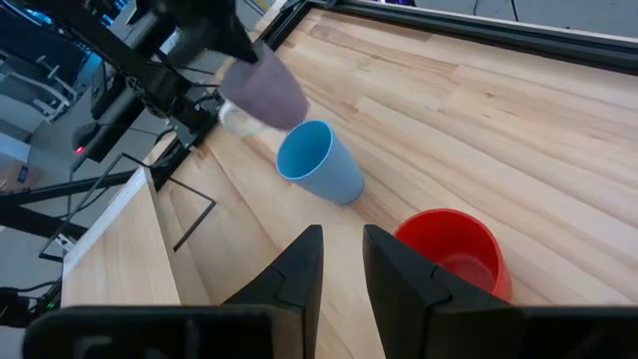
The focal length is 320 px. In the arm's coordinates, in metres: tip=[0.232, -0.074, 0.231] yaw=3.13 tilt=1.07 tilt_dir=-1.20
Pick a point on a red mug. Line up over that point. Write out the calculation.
Red mug: pixel (442, 232)
Spot straight below the gripper: (487, 333)
Error right in the picture ≈ -0.007 m
Error up in the picture ≈ 0.075 m
Picture right, in the arm's axes = (cos(yaw), sin(yaw)) = (cos(3.13), sin(3.13)) = (-1.000, 0.012)
Picture up, in the arm's axes = (-sin(yaw), cos(yaw)) = (-0.012, -1.000)
Move = error right × picture right + error up × picture up = -0.007 × (-1.000, 0.012) + 0.075 × (-0.012, -1.000) = (0.006, -0.075) m
Target = tip + move = (0.232, -0.074) + (0.006, -0.075) = (0.238, -0.149) m
Length of the move = √(0.006² + (-0.075)²) = 0.075 m
Lined up before moving (within 0.02 m)? 0.075 ≥ 0.02, so no
